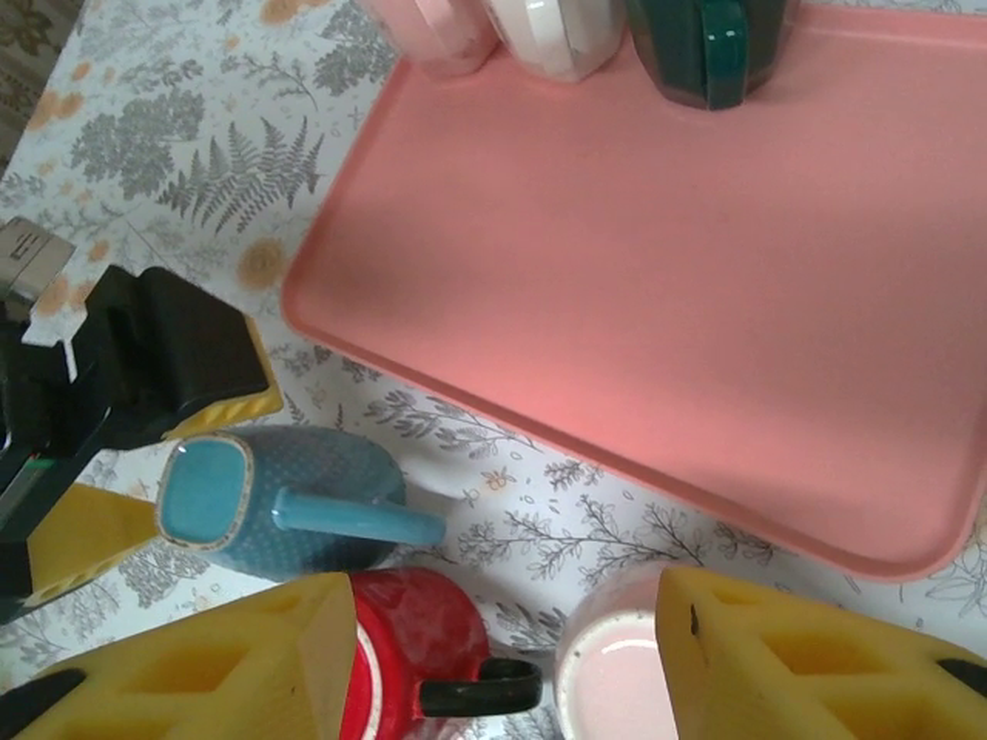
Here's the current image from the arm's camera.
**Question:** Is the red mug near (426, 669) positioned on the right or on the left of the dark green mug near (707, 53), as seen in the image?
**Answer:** Left.

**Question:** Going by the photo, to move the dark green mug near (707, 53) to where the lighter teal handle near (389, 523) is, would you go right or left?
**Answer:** Left.

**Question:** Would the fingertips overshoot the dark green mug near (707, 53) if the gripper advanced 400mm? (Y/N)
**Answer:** Y.

